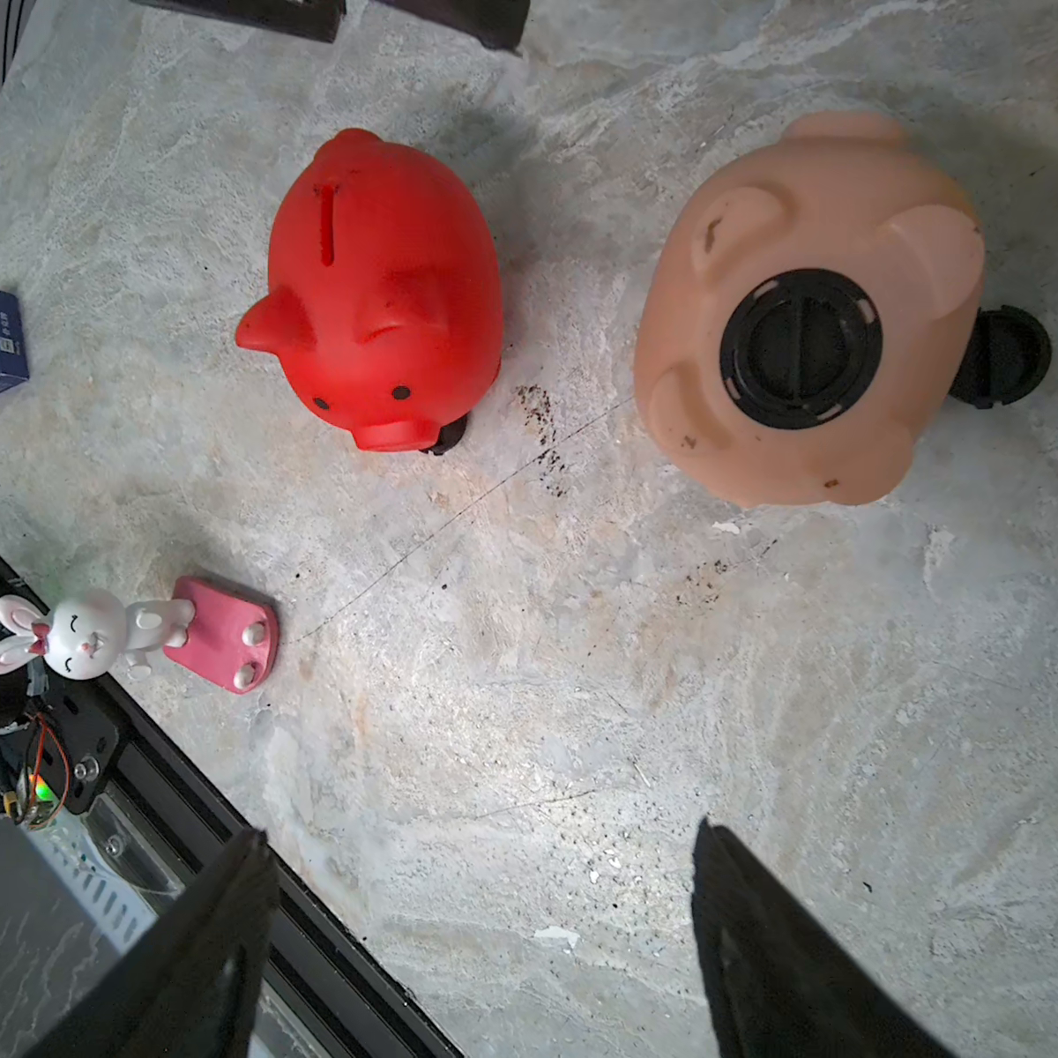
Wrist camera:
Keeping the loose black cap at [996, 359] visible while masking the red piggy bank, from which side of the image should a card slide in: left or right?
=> left
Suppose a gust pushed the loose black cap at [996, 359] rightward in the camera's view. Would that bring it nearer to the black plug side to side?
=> no
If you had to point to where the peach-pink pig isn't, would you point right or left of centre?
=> left
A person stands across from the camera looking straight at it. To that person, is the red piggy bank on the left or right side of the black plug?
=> right
